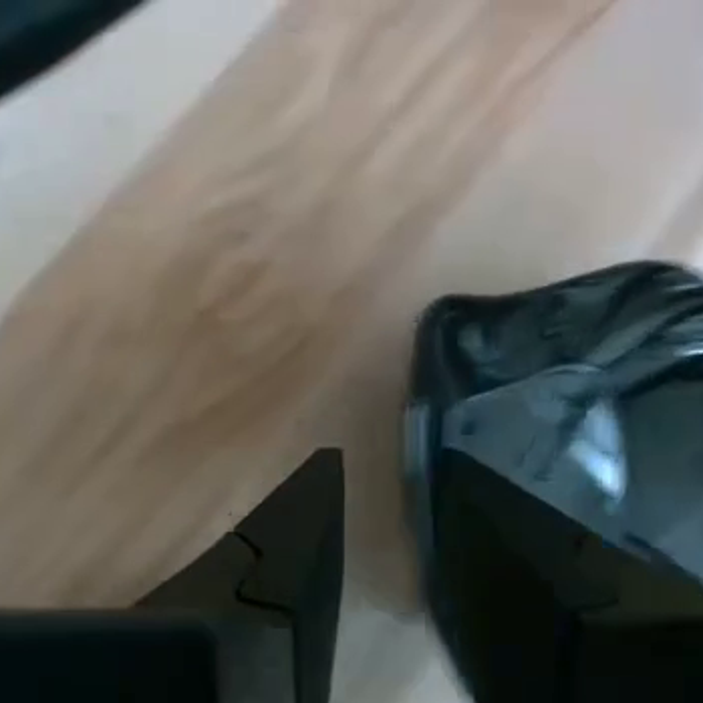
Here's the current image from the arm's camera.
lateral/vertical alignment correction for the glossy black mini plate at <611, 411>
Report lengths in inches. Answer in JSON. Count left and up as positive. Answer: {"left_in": -1.6, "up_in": 0.3}
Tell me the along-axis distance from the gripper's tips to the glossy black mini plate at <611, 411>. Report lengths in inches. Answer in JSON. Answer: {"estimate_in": 0.4}
